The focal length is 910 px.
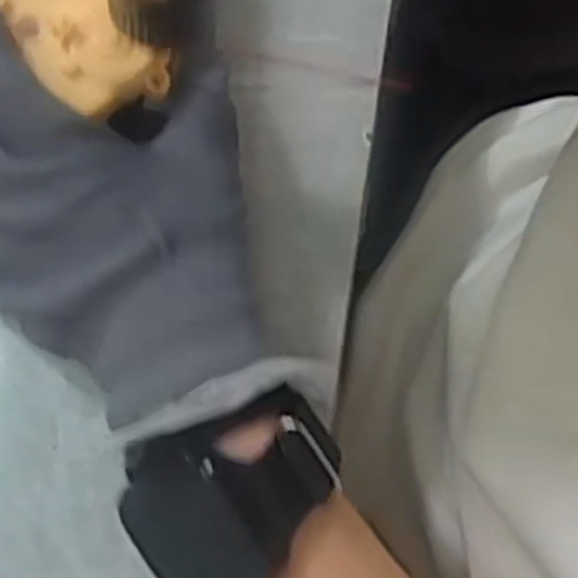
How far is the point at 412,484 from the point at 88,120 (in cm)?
22.8

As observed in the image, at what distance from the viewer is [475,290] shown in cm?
40.7

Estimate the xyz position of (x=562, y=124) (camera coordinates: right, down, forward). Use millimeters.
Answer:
(127, -79, 449)

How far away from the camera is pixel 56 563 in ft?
0.996

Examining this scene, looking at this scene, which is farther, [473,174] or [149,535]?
[473,174]

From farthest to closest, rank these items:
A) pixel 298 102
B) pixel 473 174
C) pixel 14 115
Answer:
pixel 473 174
pixel 298 102
pixel 14 115

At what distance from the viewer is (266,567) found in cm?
27.0

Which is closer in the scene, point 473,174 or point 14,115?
point 14,115

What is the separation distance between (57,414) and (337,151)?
5.73 inches

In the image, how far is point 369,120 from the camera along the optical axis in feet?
1.194

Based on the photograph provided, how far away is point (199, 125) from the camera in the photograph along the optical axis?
0.297 m

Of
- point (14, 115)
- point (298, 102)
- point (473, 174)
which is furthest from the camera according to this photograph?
point (473, 174)

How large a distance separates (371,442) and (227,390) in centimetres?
17.2

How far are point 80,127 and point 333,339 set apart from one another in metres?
0.126

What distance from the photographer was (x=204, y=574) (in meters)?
0.280

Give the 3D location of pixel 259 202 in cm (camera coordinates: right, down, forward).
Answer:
(-1.1, -3.3, 34.5)

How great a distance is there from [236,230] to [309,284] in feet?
0.192

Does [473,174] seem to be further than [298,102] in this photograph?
Yes

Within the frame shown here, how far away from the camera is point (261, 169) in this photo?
0.350 meters

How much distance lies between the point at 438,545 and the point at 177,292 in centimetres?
18.4

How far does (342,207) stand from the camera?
13.86 inches

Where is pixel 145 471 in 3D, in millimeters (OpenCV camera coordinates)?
(-43, 54, 278)

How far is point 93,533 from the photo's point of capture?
0.308 m
